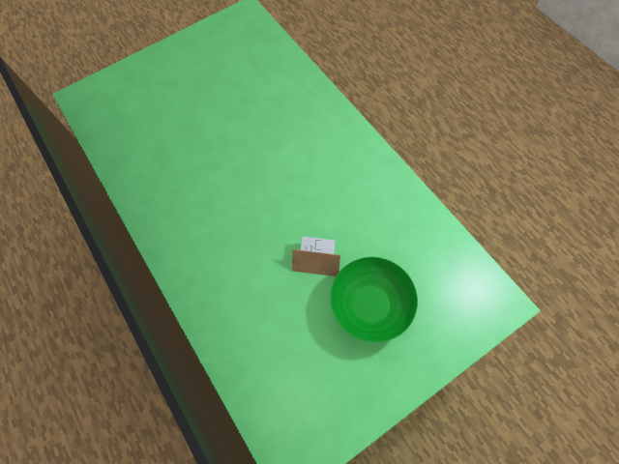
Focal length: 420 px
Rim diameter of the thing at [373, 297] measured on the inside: 22.1 cm
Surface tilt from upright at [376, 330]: 52 degrees
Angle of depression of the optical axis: 67 degrees
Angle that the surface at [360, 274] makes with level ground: 42 degrees
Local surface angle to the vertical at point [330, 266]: 36 degrees
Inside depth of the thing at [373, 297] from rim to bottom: 7.0 cm
